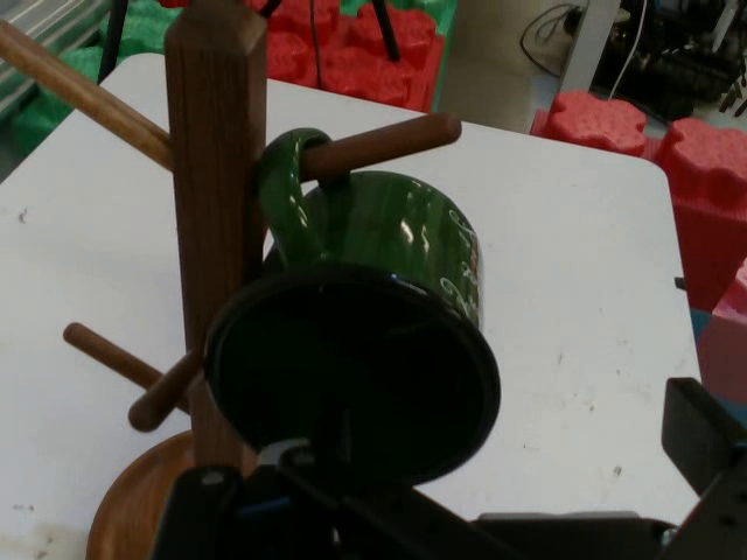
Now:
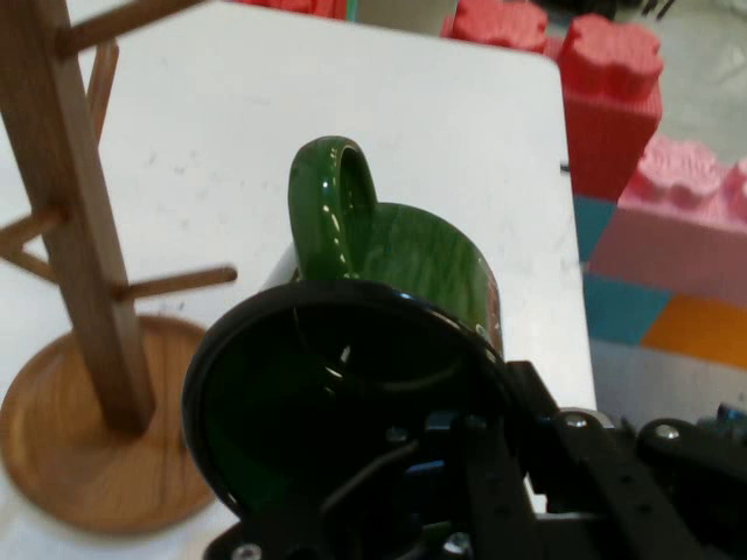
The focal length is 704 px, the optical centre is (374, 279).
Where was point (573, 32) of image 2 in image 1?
[673, 134]
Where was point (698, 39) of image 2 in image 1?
out of view
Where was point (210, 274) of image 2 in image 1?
hidden
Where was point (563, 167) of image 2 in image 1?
[678, 284]
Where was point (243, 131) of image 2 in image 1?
hidden
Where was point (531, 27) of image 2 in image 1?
[630, 127]
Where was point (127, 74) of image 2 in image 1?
hidden
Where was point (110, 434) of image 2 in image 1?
out of view
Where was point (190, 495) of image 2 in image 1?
out of view
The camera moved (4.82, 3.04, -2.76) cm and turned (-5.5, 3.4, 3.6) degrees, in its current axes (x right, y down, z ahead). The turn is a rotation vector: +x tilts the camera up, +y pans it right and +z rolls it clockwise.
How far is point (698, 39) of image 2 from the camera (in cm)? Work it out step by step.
Same point in image 1: out of view, so can't triangulate
Depth ≈ 209.5 cm
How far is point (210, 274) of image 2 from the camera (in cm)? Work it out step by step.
Same point in image 1: hidden, so can't triangulate
Depth ≈ 30.7 cm
